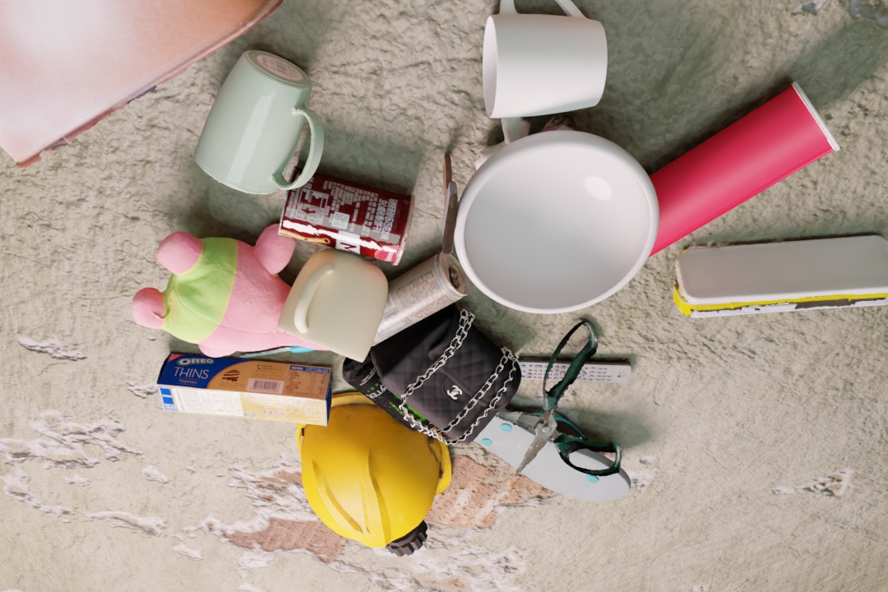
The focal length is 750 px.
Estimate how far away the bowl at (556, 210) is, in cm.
67.8
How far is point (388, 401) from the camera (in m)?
0.890
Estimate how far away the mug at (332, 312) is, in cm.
76.1
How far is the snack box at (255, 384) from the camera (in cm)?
93.0
